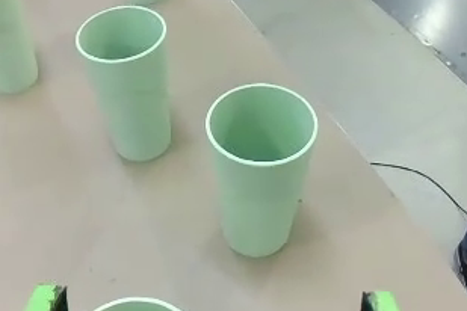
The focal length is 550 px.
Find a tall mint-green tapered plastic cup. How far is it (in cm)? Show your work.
Location: (260, 126)
Edge pixels: (261, 85), (261, 255)
Size in pixels = 255 − 85 = 170 px
Physical size ≈ 15.7 cm
Distance from the camera = focal length × physical size / size in pixels = 550 × 15.7 / 170 = 50.8 cm
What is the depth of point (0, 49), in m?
0.692
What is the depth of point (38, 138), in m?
0.692
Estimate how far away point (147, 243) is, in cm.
55.0
